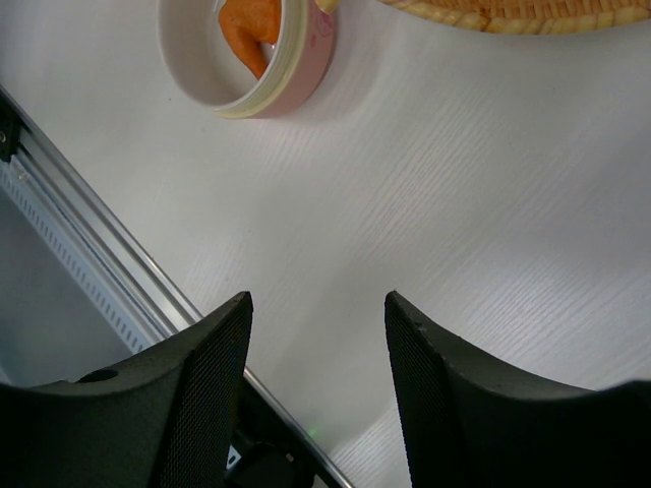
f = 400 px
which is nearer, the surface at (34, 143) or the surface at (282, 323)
the surface at (282, 323)
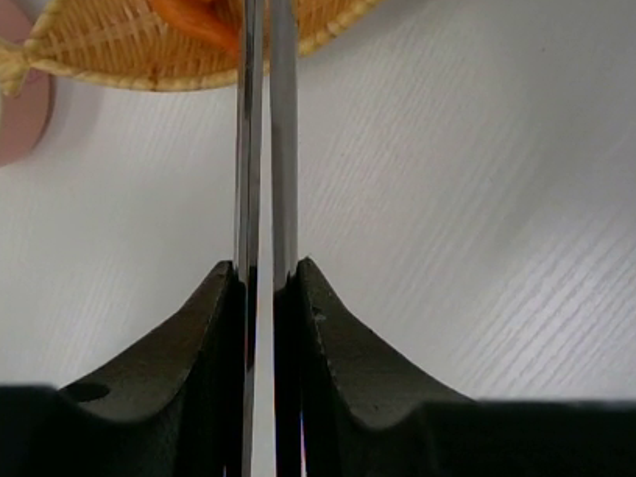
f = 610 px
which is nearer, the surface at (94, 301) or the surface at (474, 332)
the surface at (474, 332)
